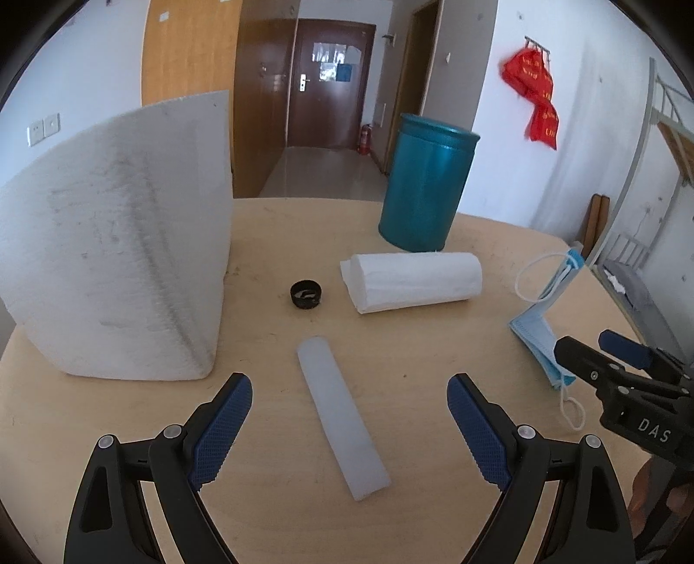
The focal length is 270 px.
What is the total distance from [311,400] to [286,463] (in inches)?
1.72

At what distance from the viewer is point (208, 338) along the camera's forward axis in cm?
15.1

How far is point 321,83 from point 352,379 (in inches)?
153.19

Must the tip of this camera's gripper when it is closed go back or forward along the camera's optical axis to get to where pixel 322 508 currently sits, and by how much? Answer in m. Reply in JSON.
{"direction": "back", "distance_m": 0.020}

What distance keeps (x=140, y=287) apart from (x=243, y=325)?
0.345ft

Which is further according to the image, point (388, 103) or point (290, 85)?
point (290, 85)

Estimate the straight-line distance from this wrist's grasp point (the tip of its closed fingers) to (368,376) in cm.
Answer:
4.9

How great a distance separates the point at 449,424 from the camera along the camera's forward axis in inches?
6.03

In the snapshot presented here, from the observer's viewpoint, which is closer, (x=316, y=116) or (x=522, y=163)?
(x=522, y=163)

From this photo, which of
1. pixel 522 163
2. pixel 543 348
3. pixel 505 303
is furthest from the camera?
pixel 522 163

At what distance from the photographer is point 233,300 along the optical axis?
0.681 ft

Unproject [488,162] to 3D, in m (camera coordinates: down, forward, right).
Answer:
(-0.806, 1.240, 0.812)

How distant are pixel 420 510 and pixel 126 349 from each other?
0.192m

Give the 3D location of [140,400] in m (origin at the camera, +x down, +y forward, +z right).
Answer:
(0.067, 0.132, -0.142)

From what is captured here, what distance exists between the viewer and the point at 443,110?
52.69 inches

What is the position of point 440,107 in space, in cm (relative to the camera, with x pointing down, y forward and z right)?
(-132.2, 138.6, 62.4)

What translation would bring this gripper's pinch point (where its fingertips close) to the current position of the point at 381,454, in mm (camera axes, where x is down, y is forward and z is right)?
(54, 7, 20)

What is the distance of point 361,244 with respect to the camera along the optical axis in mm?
287

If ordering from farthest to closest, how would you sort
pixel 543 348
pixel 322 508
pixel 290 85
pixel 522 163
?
1. pixel 290 85
2. pixel 522 163
3. pixel 543 348
4. pixel 322 508

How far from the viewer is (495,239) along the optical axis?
350 mm

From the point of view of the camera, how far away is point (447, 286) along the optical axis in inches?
8.40

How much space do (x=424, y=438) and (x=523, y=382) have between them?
105 millimetres

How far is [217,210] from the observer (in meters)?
0.178

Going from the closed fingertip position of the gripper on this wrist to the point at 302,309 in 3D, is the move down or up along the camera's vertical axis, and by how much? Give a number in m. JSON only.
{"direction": "up", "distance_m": 0.029}

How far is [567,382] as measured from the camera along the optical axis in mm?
159

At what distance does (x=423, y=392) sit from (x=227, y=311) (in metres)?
0.160

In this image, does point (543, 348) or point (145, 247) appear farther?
point (543, 348)
